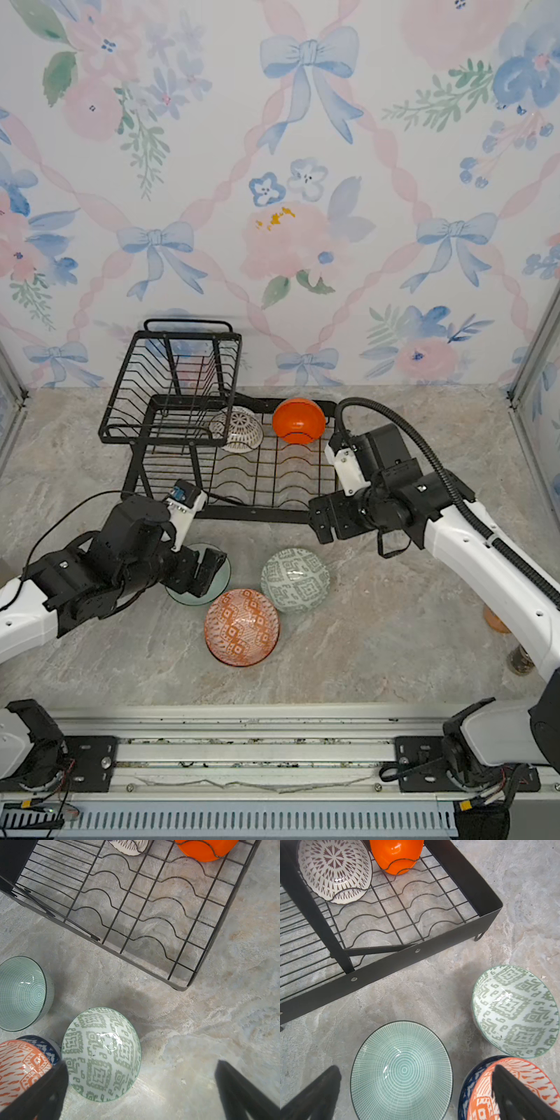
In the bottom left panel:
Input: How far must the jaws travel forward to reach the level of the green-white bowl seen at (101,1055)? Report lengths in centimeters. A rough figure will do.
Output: 12cm
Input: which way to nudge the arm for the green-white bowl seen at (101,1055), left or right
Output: left
